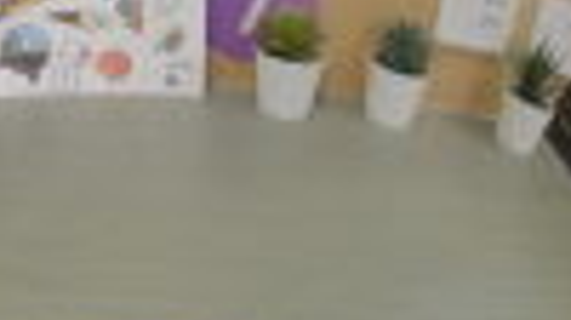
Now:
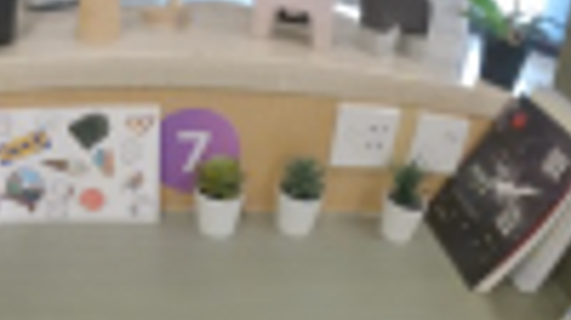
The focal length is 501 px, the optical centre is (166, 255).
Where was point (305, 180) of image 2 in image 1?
[406, 48]
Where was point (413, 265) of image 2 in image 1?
[539, 186]
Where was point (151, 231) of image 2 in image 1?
[194, 107]
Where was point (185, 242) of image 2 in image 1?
[240, 124]
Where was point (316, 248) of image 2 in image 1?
[417, 148]
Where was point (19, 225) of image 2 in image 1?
[17, 100]
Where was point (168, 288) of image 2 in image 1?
[212, 179]
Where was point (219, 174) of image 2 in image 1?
[289, 29]
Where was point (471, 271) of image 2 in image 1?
out of view
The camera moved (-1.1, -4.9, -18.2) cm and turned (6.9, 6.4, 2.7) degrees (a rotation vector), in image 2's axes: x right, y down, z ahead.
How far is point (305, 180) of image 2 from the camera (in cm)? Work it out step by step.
Match in image 1: (406, 48)
Lens distortion: too large to triangulate
Depth ≈ 60.5 cm
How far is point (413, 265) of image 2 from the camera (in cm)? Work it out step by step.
Match in image 1: (539, 186)
Lens distortion: too large to triangulate
Depth ≈ 60.0 cm
